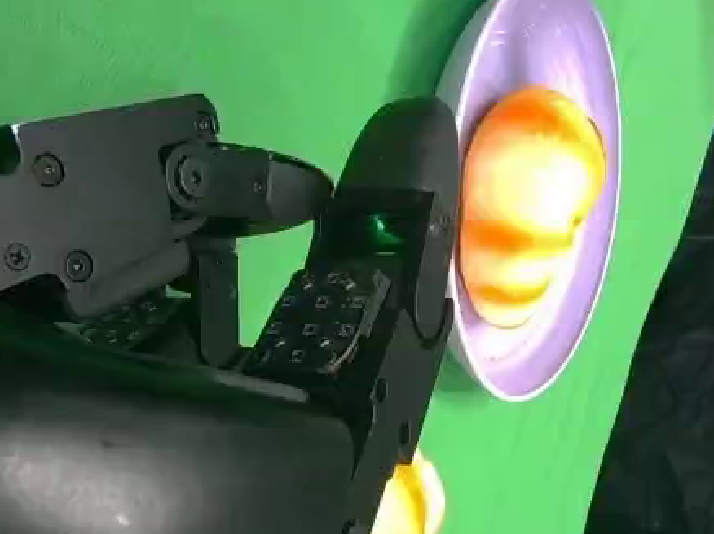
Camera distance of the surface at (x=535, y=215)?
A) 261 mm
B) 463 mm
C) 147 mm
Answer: A
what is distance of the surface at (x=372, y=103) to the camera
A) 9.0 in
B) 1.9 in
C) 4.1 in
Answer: A
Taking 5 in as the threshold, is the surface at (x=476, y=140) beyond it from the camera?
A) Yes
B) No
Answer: A
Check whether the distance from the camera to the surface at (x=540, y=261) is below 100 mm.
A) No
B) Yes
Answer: A
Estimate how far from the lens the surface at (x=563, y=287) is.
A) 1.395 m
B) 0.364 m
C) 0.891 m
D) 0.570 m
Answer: B
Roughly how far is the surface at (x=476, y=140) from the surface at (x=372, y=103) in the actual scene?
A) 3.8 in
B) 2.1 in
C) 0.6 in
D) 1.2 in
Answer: B
